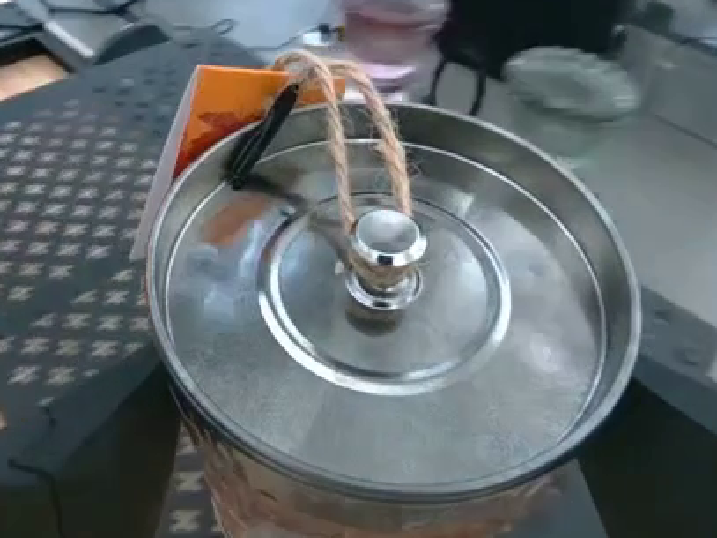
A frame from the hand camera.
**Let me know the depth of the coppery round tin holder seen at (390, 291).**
83 millimeters.

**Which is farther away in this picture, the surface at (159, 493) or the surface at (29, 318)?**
The surface at (29, 318).

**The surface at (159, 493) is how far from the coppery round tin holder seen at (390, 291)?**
47 millimeters.

